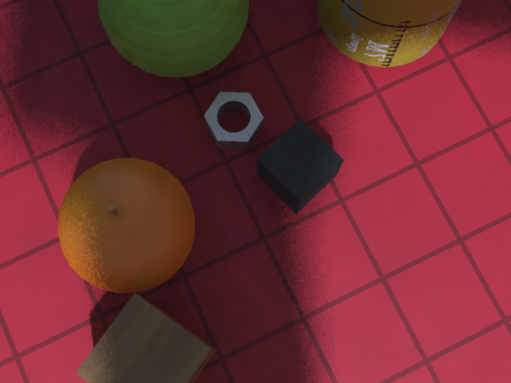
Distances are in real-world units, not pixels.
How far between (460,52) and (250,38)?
111 mm

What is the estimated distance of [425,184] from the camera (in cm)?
35.2

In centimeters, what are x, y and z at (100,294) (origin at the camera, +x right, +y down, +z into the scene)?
(-7.5, 5.0, 33.9)

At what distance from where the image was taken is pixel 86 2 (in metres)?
0.375

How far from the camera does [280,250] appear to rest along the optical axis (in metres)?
0.344

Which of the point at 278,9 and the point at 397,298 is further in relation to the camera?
the point at 278,9

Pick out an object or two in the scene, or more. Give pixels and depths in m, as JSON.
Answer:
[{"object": "block", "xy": [298, 165], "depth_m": 0.324}]

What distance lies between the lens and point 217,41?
321 mm

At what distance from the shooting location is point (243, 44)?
14.55 inches

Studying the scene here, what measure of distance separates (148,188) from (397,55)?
0.143 m

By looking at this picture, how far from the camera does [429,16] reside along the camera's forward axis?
12.22 inches

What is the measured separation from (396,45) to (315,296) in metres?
0.127

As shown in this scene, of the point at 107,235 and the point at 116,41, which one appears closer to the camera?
the point at 107,235

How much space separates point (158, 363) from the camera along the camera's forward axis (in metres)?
0.292

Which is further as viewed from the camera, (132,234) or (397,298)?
(397,298)

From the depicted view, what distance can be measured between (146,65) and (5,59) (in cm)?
8.9

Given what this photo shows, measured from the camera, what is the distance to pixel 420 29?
0.321 metres

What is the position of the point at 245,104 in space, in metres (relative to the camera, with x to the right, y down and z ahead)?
(-0.005, -0.043, 0.347)
